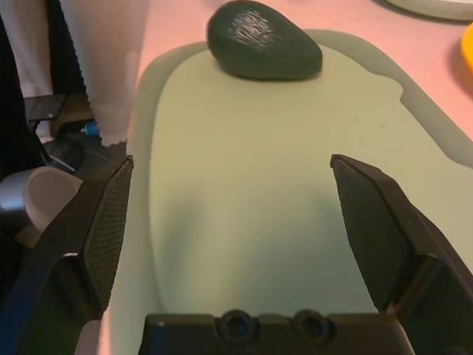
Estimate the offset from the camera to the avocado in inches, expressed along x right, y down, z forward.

(1.4, -2.9, 9.5)

